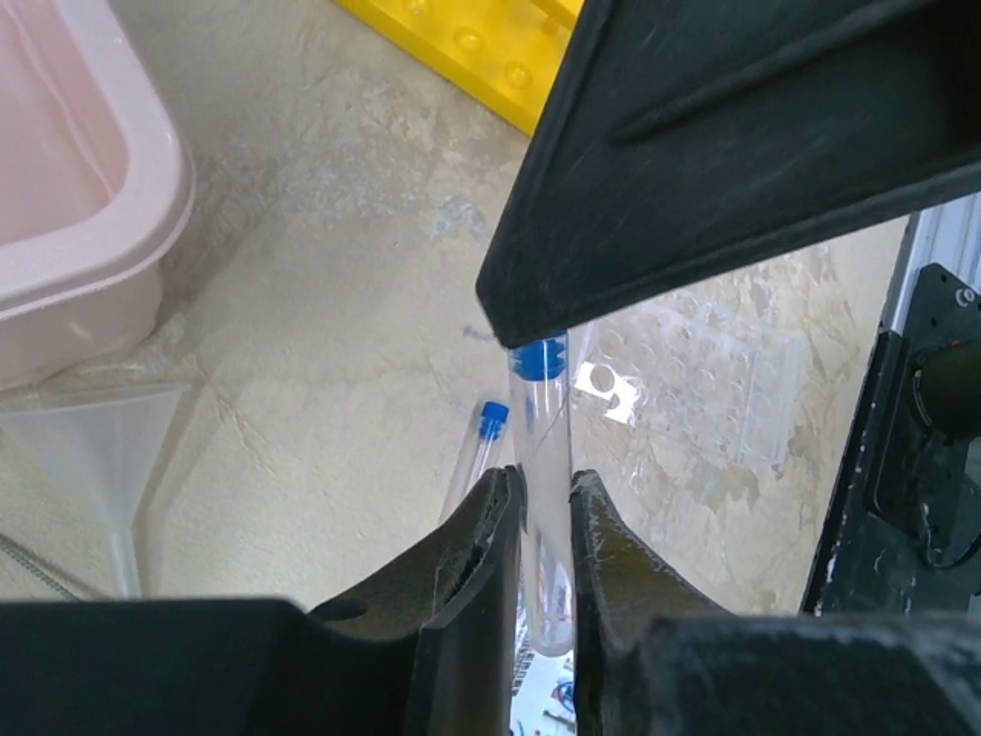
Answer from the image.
A person faces the camera. To push the tube located at x=541, y=456 toward the translucent funnel located at x=91, y=436, which way should they slide it, their left or right?
right
I want to add a text label beside the translucent funnel located at x=91, y=436 on its side facing the gripper. Should it go to the left or right of the translucent funnel located at x=91, y=436?
right
